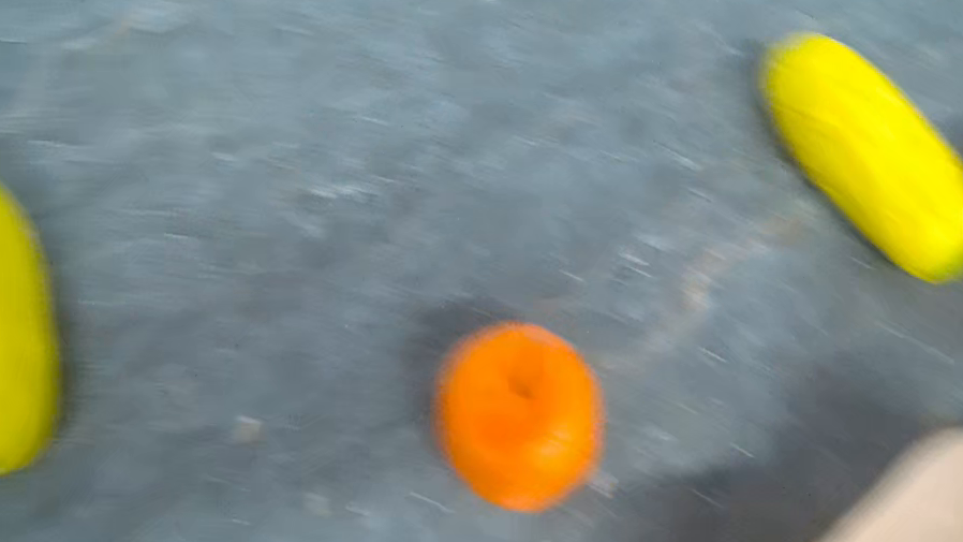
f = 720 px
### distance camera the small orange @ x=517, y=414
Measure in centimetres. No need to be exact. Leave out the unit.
25

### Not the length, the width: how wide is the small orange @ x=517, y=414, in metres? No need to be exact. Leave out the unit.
0.06

